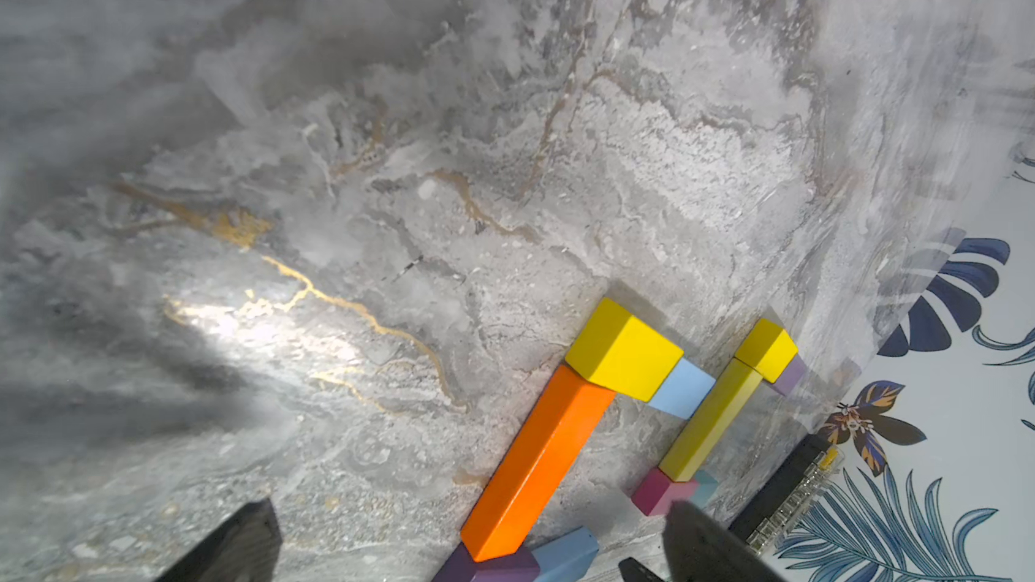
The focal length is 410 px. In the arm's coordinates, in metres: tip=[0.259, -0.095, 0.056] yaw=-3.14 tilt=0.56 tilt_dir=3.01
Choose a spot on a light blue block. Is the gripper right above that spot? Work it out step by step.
Light blue block: at (683, 388)
Going straight down, the gripper lands at: (390, 397)
Gap right in the picture ≈ 0.148 m
Gap up in the picture ≈ -0.056 m (measured parallel to the ground, though from here the point appears above the landing spot)
Picture right, in the arm's axes = (cos(yaw), sin(yaw)) = (cos(-3.14), sin(-3.14)) = (-1.000, -0.002)
Picture up, in the arm's axes = (-sin(yaw), cos(yaw)) = (0.002, -1.000)
Move = gap right × picture right + gap up × picture up = 0.148 × (-1.000, -0.002) + (-0.056) × (0.002, -1.000) = (-0.148, 0.056) m
New position = tip + move = (0.259, -0.095) + (-0.148, 0.056) = (0.111, -0.039) m
Distance to move = √((-0.148)² + 0.056²) = 0.158 m
Lined up (within 0.02 m)? 0.158 ≥ 0.02, so no
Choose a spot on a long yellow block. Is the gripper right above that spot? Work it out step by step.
Long yellow block: at (711, 423)
Going straight down, the gripper lands at: (390, 397)
Gap right in the picture ≈ 0.212 m
Gap up in the picture ≈ -0.119 m
Picture right, in the arm's axes = (cos(yaw), sin(yaw)) = (cos(-3.14), sin(-3.14)) = (-1.000, -0.002)
Picture up, in the arm's axes = (-sin(yaw), cos(yaw)) = (0.002, -1.000)
Move = gap right × picture right + gap up × picture up = 0.212 × (-1.000, -0.002) + (-0.119) × (0.002, -1.000) = (-0.212, 0.119) m
New position = tip + move = (0.259, -0.095) + (-0.212, 0.119) = (0.047, 0.024) m
Distance to move = √((-0.212)² + 0.119²) = 0.243 m
Lined up (within 0.02 m)? 0.243 ≥ 0.02, so no
